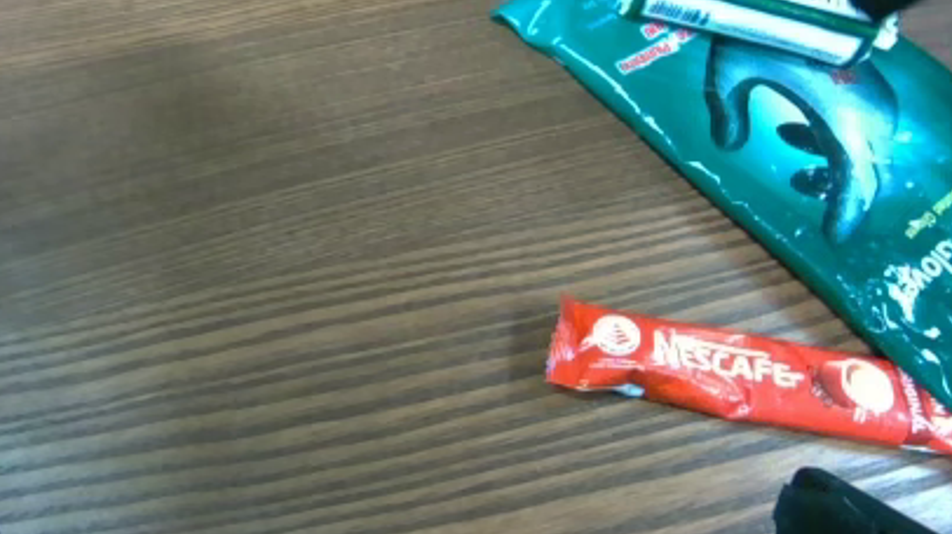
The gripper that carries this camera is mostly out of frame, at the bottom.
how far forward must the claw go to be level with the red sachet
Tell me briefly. Something like 5.2 inches.
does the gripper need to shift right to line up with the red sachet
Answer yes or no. yes
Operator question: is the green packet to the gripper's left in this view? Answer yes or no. no
